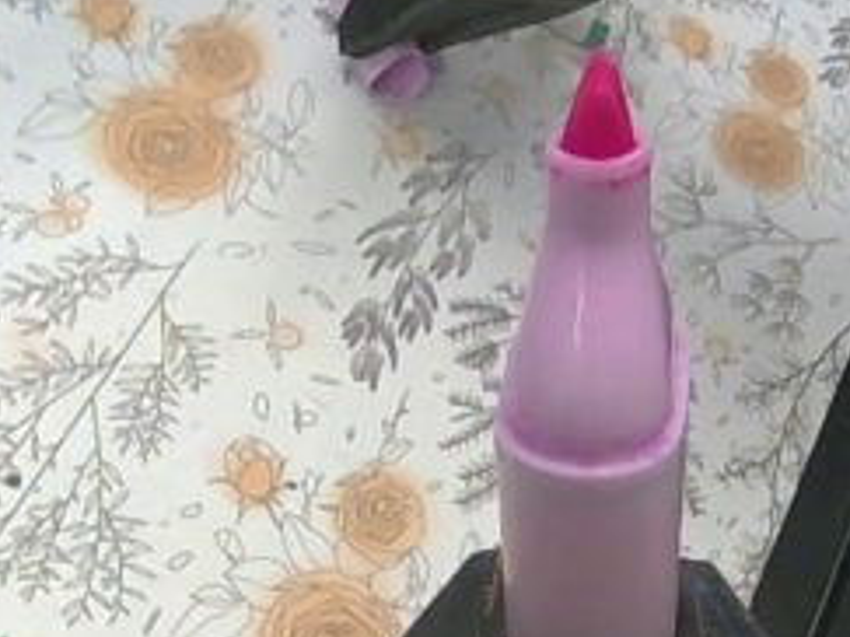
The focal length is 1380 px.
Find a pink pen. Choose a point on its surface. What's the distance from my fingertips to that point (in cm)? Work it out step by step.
Where the fingertips would meet: pixel (593, 584), depth ≈ 14.9 cm
Pink pen: pixel (589, 425), depth ≈ 9.8 cm
Ahead = object depth − fingertip depth = 9.8 − 14.9 = -5.1 cm
Right of the fingertips ≈ 0.0 cm
Down from the fingertips ≈ -1.8 cm
Straight-line distance = √(ahead² + right² + down²) = √((-5.1)² + 0.0² + (-1.8)²) = 5.4 cm
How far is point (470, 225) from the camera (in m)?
0.467
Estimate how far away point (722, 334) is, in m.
0.485
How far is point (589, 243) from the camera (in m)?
0.094
